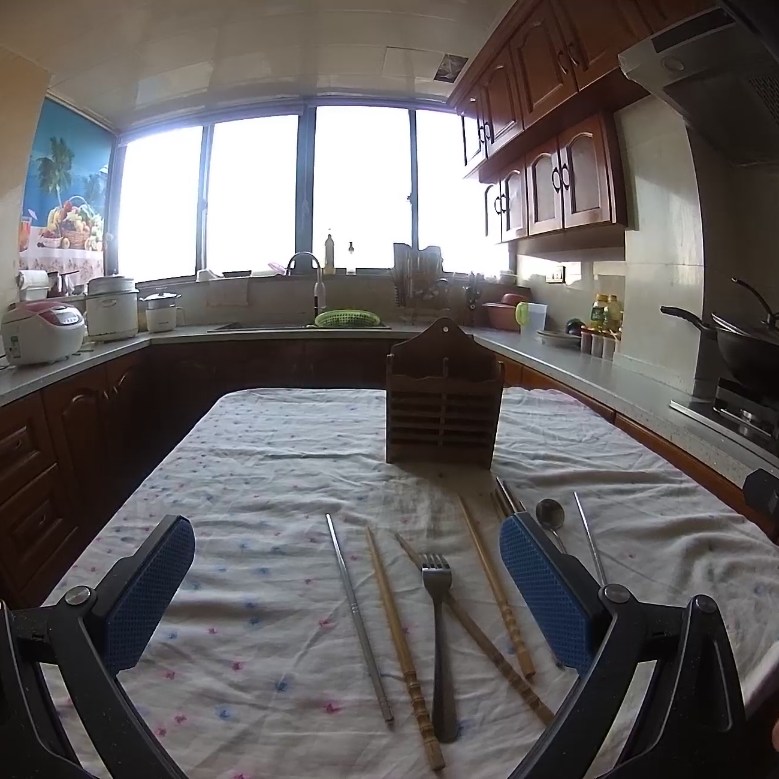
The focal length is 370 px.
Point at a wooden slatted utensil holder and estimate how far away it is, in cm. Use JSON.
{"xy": [440, 408], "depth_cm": 44.7}
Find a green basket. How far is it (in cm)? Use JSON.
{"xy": [346, 318], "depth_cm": 156.3}
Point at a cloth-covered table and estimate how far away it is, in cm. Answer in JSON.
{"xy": [253, 456], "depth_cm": 48.6}
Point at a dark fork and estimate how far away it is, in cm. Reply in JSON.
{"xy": [440, 636], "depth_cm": 21.4}
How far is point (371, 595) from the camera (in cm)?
25.7
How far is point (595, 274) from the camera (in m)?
1.282
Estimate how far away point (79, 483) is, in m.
0.963
